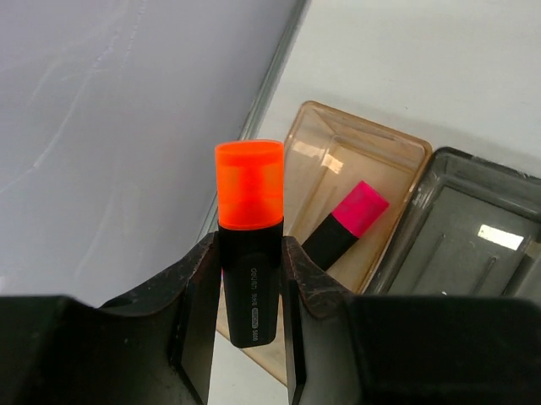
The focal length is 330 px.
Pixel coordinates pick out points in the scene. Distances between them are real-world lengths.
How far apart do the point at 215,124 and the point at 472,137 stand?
20.6 cm

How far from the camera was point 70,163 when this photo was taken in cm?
21.0

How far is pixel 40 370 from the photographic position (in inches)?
1.36

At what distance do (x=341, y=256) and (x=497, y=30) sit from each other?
7.14 inches

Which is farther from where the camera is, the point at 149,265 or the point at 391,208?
the point at 149,265

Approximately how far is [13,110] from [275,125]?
182mm

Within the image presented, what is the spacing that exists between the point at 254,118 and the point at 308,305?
10.90 inches

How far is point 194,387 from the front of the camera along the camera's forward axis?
90 mm

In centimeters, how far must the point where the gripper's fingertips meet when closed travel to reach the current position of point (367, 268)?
12.2

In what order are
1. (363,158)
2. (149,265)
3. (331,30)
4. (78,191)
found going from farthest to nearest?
(149,265), (331,30), (363,158), (78,191)

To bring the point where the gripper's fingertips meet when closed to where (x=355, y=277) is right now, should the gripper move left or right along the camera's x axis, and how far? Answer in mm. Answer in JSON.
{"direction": "right", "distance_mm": 72}

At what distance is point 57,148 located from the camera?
20.0 centimetres

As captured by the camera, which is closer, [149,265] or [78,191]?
[78,191]

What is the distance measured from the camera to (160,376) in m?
0.067

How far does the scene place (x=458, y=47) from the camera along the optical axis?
0.225 metres

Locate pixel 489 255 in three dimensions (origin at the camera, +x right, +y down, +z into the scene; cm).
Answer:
(14.2, 3.1, 20.8)

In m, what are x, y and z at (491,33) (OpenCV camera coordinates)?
(0.150, -0.114, 0.217)

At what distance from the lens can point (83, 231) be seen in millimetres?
239

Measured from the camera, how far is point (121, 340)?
0.050 meters

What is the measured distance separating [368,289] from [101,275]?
0.209 meters

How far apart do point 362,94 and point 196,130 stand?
0.461 feet

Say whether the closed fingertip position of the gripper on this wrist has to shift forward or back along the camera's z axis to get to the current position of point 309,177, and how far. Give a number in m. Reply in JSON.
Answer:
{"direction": "forward", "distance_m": 0.115}

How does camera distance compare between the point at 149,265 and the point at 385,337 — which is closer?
the point at 385,337

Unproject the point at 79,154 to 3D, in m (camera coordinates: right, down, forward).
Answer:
(-0.120, -0.033, 0.213)

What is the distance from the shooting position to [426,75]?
0.233 m

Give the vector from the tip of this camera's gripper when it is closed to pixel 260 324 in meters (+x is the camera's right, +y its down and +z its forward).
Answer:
(0.004, 0.039, 0.007)

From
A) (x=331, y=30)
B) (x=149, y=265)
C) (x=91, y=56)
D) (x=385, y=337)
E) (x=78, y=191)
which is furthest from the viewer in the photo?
(x=149, y=265)
